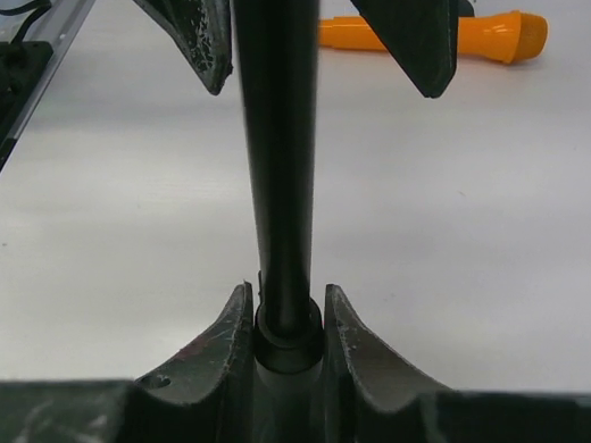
additional distance the spot at column 217, row 74 beyond the stand near column 276, row 131: 0.05 m
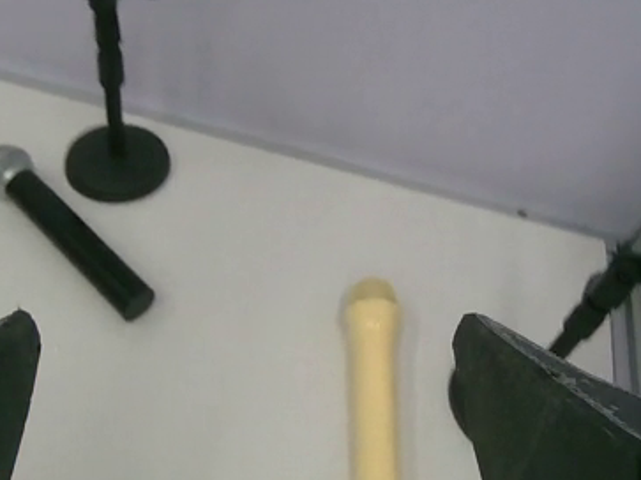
additional distance the spot at column 573, row 13 beyond the cream microphone near column 373, row 415: 0.08 m
